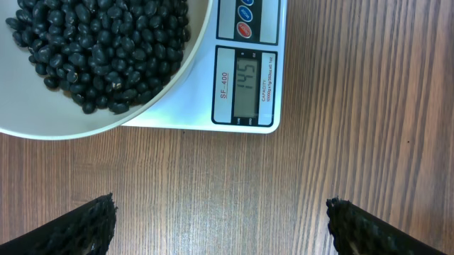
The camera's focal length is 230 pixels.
With the gripper as reference, the display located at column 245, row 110 sits to the right.
The sideways correction needed to align the end effector with the white bowl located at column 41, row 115 is 12 cm to the left.
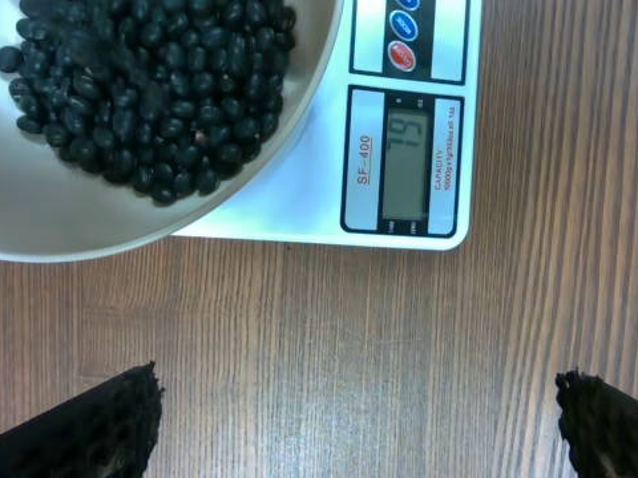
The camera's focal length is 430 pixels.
With the gripper as reference, the display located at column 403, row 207 sits to the right.
The sideways correction needed to align the end effector with the white bowl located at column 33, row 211 is 12 cm to the left.
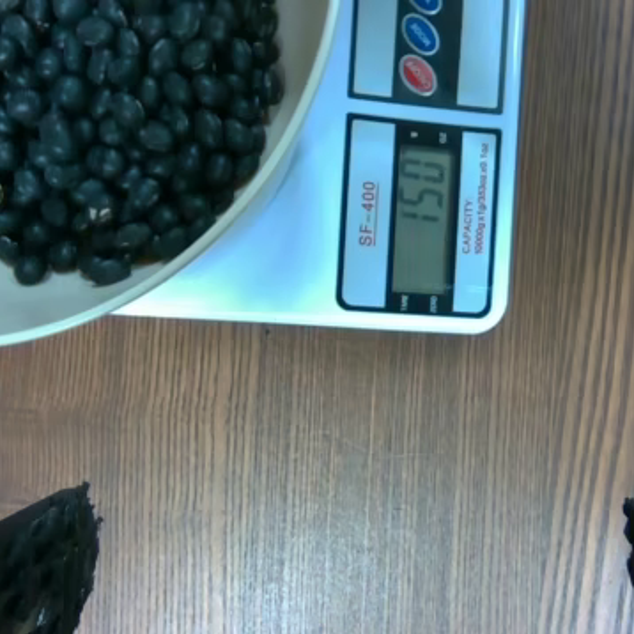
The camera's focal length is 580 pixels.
With the gripper as reference, the display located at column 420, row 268 sits to the right.
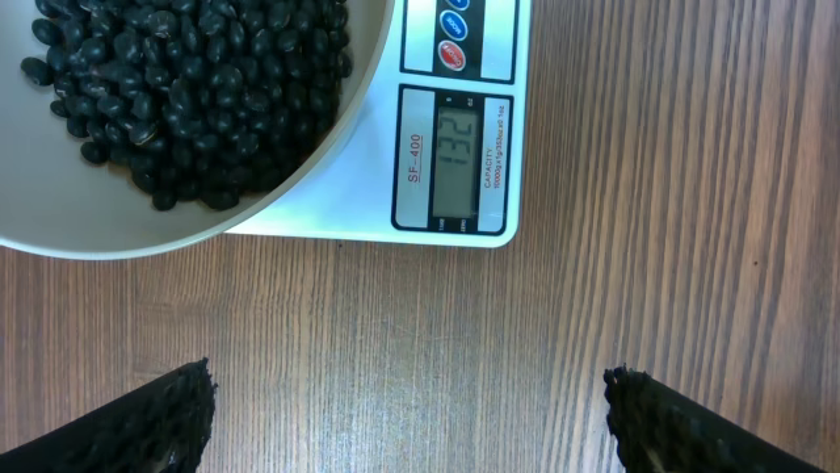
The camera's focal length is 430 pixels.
With the gripper as reference, the display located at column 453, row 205 sits to the right.
